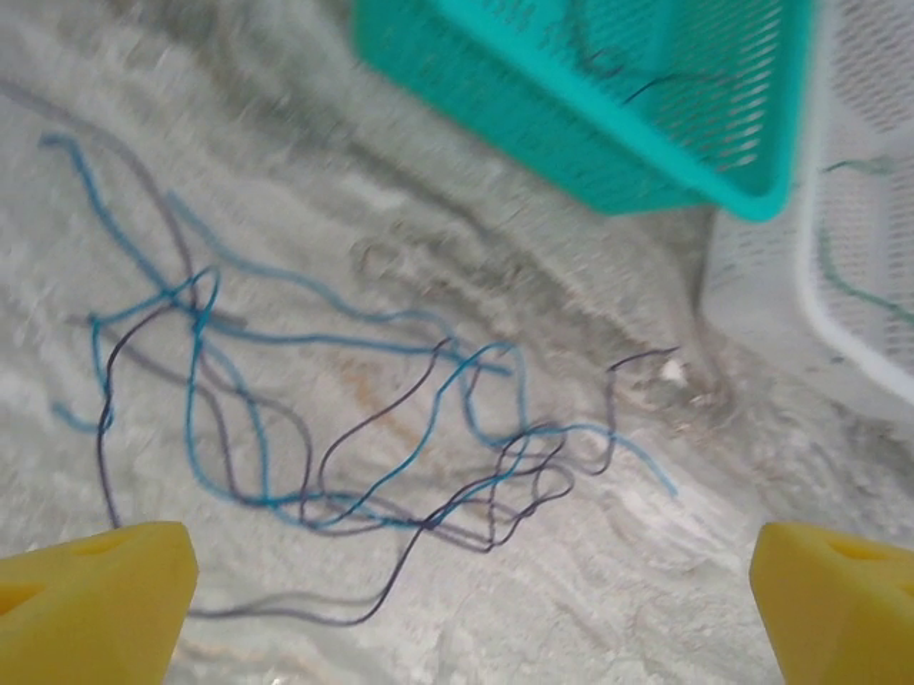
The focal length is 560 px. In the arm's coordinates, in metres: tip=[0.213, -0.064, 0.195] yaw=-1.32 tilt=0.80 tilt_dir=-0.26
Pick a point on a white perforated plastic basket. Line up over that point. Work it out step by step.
White perforated plastic basket: at (756, 286)
Going straight down, the gripper lands at: (290, 502)
Gap right in the picture ≈ 0.243 m
Gap up in the picture ≈ 0.119 m
Picture right, in the arm's axes = (cos(yaw), sin(yaw)) = (cos(-1.32), sin(-1.32)) = (0.248, -0.969)
Picture up, in the arm's axes = (-sin(yaw), cos(yaw)) = (0.969, 0.248)
Move = gap right × picture right + gap up × picture up = 0.243 × (0.248, -0.969) + 0.119 × (0.969, 0.248) = (0.176, -0.206) m
Target = tip + move = (0.213, -0.064) + (0.176, -0.206) = (0.389, -0.270) m
Distance to move = √(0.176² + (-0.206)²) = 0.271 m
Lined up before the move (within 0.02 m)? 0.271 ≥ 0.02, so no
